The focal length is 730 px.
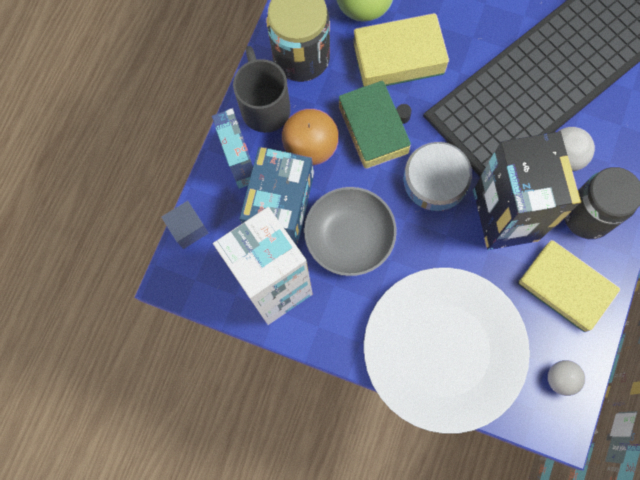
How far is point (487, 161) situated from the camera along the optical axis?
37.59 inches

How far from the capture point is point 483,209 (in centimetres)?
92.5

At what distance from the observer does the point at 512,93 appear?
97.8 centimetres

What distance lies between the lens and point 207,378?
1679 mm

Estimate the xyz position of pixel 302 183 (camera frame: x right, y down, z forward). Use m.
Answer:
(-0.021, -0.069, 0.896)

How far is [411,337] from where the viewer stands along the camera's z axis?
0.91 m

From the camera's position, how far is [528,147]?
796 mm

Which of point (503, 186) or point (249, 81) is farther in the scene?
point (249, 81)

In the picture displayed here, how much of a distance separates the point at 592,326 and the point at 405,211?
0.27 meters

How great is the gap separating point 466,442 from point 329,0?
3.394 ft

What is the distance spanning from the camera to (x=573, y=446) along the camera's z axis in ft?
2.89

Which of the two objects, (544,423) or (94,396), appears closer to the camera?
(544,423)

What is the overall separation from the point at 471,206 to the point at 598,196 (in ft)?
0.54

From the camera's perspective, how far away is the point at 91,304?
5.671ft

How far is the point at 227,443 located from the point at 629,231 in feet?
3.40

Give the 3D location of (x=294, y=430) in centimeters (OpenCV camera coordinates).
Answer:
(-5.7, 42.7, 164.6)

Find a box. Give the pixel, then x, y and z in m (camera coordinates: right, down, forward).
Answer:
(525,190), at (0.219, -0.053, 0.783)
